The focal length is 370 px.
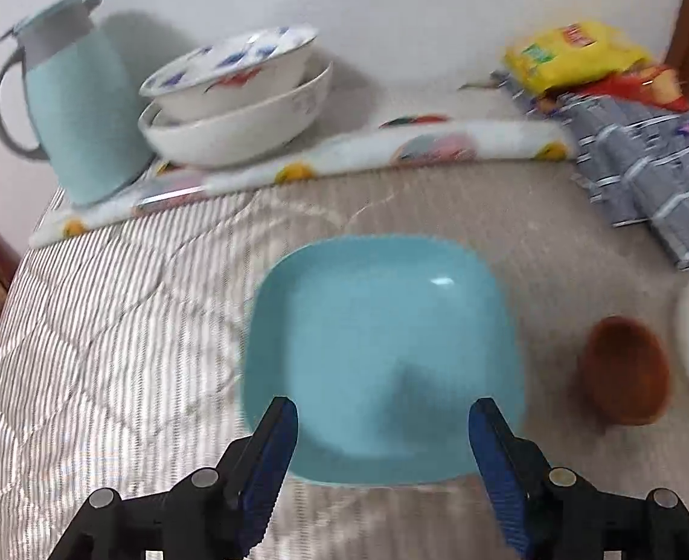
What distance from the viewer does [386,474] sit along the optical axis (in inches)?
6.22

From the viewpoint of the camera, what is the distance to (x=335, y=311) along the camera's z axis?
0.742 ft

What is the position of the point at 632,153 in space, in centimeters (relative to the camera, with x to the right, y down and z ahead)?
(24.0, -11.6, 23.3)

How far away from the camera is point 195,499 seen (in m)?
0.066

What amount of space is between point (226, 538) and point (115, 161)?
1.318ft

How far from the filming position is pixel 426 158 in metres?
0.308

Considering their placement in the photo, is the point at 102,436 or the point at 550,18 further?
the point at 550,18

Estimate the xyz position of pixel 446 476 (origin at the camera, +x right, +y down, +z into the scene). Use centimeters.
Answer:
(4.4, 8.7, 14.4)

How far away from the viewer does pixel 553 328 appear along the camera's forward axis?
0.717 ft

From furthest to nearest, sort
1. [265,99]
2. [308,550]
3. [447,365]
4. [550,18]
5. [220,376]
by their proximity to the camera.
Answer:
[550,18], [265,99], [220,376], [447,365], [308,550]

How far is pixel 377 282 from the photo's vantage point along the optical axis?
0.230 meters

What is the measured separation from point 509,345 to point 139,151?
0.410m

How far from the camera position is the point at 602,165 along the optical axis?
0.264m

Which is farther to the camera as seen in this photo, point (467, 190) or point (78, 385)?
point (467, 190)

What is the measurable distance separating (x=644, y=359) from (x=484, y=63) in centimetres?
42.6

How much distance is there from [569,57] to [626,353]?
0.351m

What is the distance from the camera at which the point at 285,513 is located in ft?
0.563
